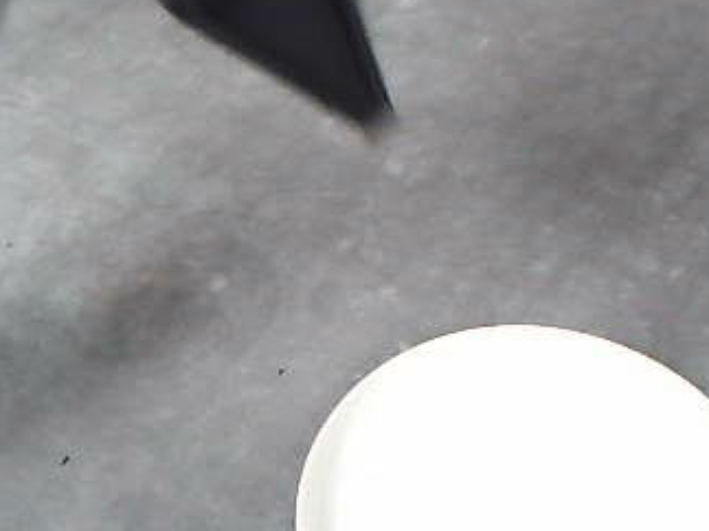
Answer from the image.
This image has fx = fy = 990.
Depth estimate for the spot at pixel (606, 523), please. In inches, please.
17.3 inches

Which sits closer to the camera, the spot at pixel (396, 262) or the spot at pixel (512, 16), in this frame?
the spot at pixel (396, 262)

Which lies at a shorter distance from the camera: the spot at pixel (323, 62) or the spot at pixel (58, 205)?
the spot at pixel (323, 62)

How far does the spot at pixel (534, 12) lie from the point of view of this shot in inches?
28.2 inches

How far away from the viewer does the spot at pixel (27, 49) sit in inches?
30.6 inches

